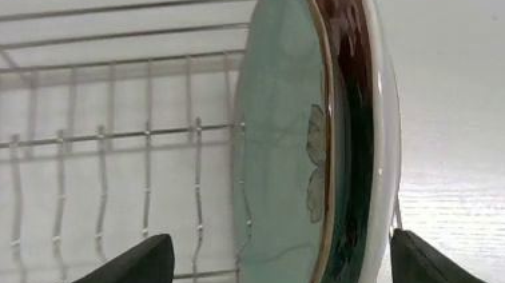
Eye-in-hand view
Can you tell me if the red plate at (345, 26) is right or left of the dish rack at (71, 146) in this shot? Right
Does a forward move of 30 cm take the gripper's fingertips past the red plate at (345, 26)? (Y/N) Y
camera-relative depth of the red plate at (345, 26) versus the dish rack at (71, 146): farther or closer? Closer
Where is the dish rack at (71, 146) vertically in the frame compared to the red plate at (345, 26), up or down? Down
